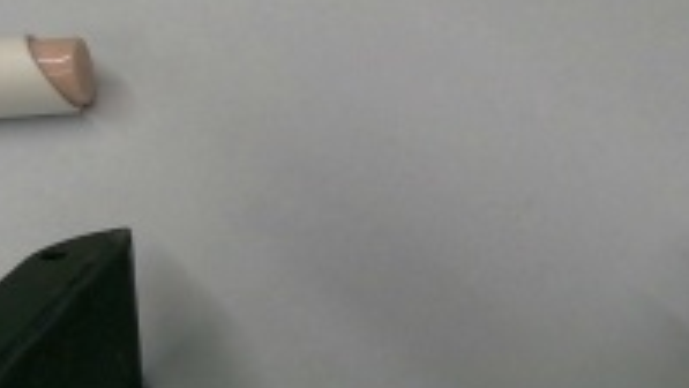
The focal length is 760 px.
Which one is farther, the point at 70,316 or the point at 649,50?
the point at 649,50

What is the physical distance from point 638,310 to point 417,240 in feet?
0.108

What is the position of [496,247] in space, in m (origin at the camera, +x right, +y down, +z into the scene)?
(0.022, 0.008, 0.110)

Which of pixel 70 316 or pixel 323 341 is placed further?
pixel 323 341

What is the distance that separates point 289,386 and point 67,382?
0.121ft

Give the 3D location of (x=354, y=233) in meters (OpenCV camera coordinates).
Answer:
(0.002, 0.006, 0.112)

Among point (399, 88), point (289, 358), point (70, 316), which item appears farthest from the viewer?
point (399, 88)

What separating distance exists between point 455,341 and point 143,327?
0.043 meters

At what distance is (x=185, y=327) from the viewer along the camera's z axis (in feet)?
0.344

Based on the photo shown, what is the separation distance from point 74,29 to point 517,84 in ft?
0.251

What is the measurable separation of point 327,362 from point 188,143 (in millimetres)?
42

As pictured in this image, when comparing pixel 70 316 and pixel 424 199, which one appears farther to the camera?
pixel 424 199

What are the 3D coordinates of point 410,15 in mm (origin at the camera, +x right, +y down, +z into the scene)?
(12, -31, 133)

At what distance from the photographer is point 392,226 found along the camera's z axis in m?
0.112

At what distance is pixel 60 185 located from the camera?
0.116 metres

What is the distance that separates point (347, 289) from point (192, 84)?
0.146 ft

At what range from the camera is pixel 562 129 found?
0.394 feet

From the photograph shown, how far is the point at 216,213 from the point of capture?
114 millimetres

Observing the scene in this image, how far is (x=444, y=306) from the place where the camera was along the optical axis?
0.347 ft

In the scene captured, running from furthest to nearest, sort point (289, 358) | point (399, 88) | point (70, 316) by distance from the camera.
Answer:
point (399, 88), point (289, 358), point (70, 316)

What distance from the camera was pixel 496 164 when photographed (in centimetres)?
11.7

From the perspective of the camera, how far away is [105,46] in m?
0.130

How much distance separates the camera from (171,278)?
0.356 ft
